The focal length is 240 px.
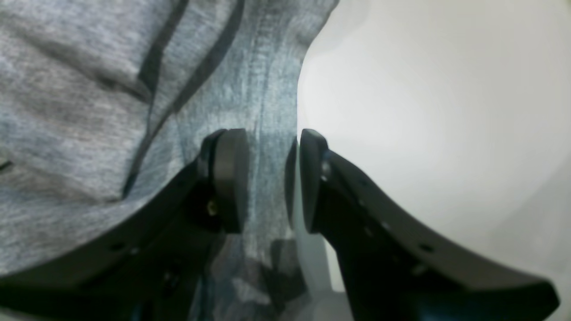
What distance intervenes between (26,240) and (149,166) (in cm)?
5.3

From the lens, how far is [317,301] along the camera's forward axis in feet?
0.441

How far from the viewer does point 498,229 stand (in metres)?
0.160

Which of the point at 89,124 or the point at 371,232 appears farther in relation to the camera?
the point at 89,124

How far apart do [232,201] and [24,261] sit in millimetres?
88

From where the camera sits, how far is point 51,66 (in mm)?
85

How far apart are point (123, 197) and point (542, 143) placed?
24.7 cm

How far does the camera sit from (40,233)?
94 mm

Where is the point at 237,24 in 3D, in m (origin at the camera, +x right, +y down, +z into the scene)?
(-0.020, -0.057, 0.102)

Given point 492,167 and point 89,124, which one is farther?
point 492,167

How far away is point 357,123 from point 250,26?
7.0 centimetres

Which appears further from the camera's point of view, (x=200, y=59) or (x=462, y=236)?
(x=462, y=236)

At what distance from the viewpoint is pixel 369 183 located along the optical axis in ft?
0.242

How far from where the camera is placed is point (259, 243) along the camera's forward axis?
0.364 feet

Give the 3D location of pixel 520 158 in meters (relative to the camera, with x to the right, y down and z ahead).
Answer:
(0.153, -0.002, 0.158)

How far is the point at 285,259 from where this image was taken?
116mm

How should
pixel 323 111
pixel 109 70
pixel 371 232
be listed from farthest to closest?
1. pixel 323 111
2. pixel 109 70
3. pixel 371 232

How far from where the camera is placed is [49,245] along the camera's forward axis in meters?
0.095

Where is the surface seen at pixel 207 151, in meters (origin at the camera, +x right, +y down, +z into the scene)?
(-0.027, -0.003, 0.083)

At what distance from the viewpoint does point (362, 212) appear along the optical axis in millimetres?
64

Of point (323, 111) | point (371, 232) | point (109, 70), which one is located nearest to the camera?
point (371, 232)

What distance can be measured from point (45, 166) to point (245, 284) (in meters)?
0.093

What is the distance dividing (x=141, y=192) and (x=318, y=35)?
10.9 centimetres
